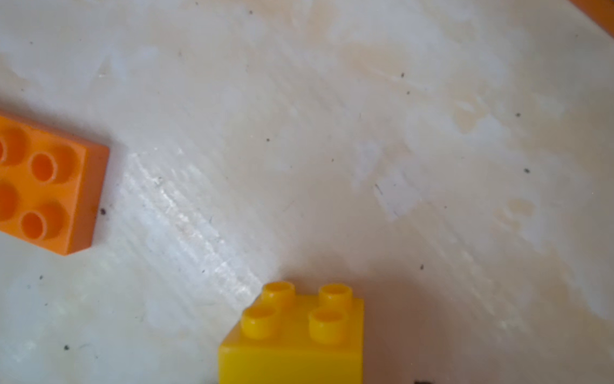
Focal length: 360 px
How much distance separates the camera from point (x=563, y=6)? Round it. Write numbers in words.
nine centimetres
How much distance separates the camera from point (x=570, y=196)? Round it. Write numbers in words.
ten centimetres
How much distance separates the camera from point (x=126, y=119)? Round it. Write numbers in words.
eleven centimetres
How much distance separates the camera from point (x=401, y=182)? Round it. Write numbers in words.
ten centimetres
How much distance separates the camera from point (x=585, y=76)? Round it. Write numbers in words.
nine centimetres
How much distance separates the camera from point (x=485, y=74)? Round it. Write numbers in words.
ten centimetres
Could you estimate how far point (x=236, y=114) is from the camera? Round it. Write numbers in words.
eleven centimetres
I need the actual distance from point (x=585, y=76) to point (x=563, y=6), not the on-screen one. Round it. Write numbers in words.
two centimetres
